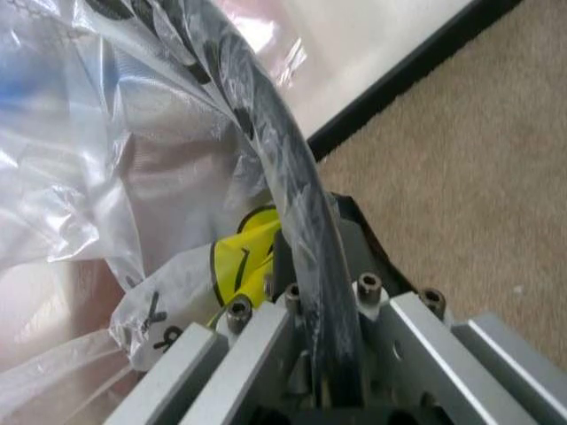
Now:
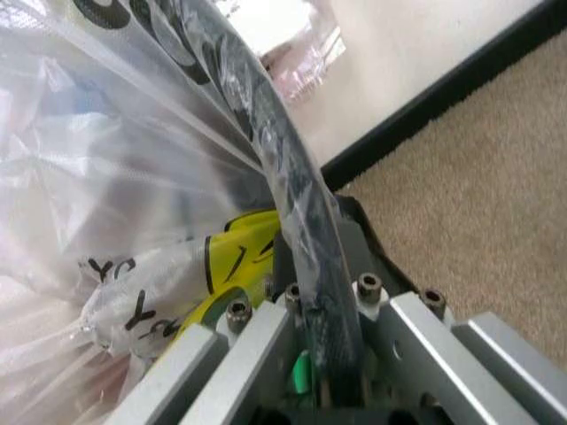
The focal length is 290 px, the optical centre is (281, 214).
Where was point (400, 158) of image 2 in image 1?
[371, 132]
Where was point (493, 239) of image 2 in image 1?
[441, 205]
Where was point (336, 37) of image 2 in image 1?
[298, 47]
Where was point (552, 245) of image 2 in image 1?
[486, 210]
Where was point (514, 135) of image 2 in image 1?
[466, 109]
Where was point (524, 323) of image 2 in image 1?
[458, 275]
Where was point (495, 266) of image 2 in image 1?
[442, 229]
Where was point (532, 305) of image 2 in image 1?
[466, 260]
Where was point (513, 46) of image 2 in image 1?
[470, 24]
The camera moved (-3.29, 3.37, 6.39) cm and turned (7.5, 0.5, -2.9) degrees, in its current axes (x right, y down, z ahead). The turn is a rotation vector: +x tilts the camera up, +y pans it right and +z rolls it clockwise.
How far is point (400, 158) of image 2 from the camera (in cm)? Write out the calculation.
Match in image 1: (371, 132)
Lens distortion: small, but non-square pixels can throw off triangulation
Depth ~ 46.4 cm
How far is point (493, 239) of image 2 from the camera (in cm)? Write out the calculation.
Match in image 1: (441, 205)
Lens distortion: small
With the camera's turn undone = (441, 205) rotated by (-7.5, -0.5, 2.9) degrees = (438, 251)
Shift in x = 438 - 493 = -55 px
Pixels from centre = 438 - 281 = 157 px
Depth = (focal length * move right - pixels from centre * move ahead) / shift = (290 * (-3.29) - 157 * 6.39) / (-55) = (-954.1 - 1003.23) / (-55) = -1957.33 / (-55) = 35.6 cm
